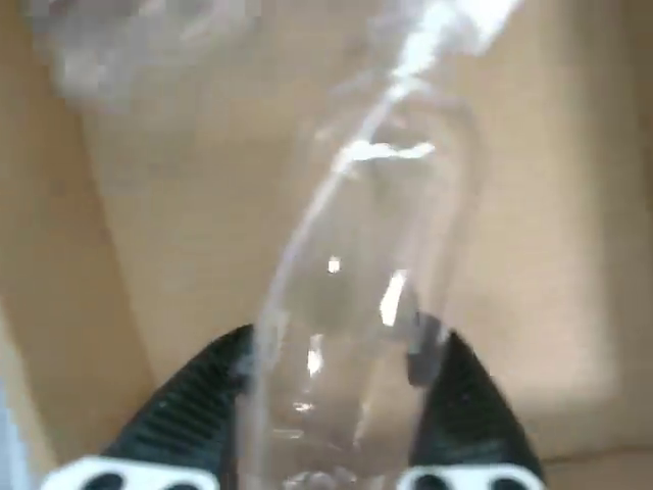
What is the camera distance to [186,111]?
143mm

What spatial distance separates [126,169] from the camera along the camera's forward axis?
0.491ft

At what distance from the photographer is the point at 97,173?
0.500ft

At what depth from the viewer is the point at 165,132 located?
0.478 ft

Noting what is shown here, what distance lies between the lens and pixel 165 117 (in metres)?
0.14

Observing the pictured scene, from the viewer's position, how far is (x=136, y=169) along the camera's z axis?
0.15m
